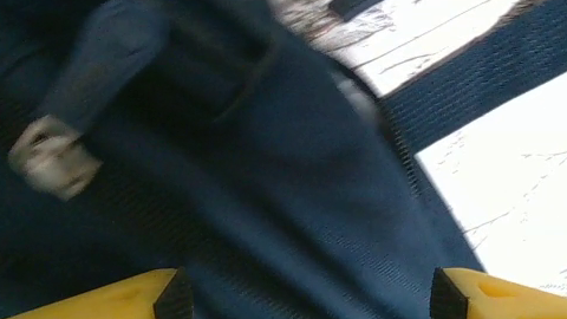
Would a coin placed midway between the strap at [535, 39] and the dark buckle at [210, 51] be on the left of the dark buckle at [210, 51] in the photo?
No.
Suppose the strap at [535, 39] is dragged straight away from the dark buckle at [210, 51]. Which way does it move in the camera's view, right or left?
Right.
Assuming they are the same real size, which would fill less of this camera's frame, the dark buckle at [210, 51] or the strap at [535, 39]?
The strap.
